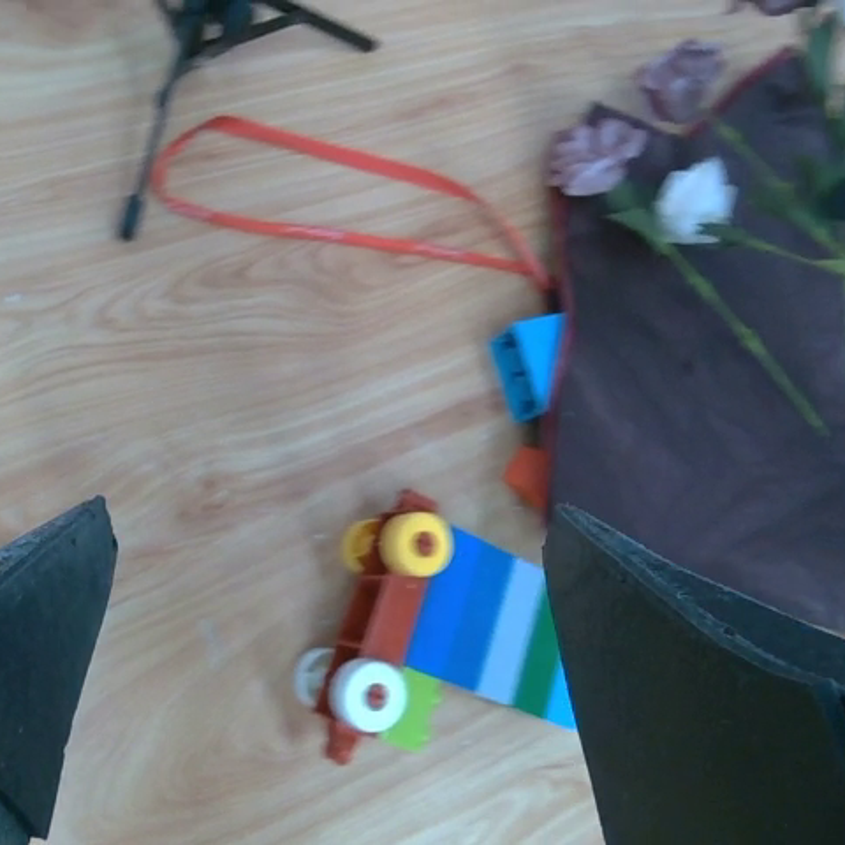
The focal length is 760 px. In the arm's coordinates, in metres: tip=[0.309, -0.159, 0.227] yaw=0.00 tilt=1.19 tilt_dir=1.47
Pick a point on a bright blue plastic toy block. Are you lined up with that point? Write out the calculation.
Bright blue plastic toy block: pixel (527, 347)
Spot straight below the gripper: (219, 594)
Offset right in the picture ≈ 0.146 m
Offset up in the picture ≈ 0.123 m
Picture right, in the arm's axes = (cos(yaw), sin(yaw)) = (cos(0.00), sin(0.00)) = (1.000, 0.000)
Picture up, in the arm's axes = (-sin(yaw), cos(yaw)) = (0.000, 1.000)
Move = offset right × picture right + offset up × picture up = 0.146 × (1.000, 0.000) + 0.123 × (0.000, 1.000) = (0.146, 0.123) m
Target = tip + move = (0.309, -0.159) + (0.146, 0.123) = (0.455, -0.036) m
Length of the move = √(0.146² + 0.123²) = 0.191 m
Lined up (within 0.02 m)? 0.191 ≥ 0.02, so no
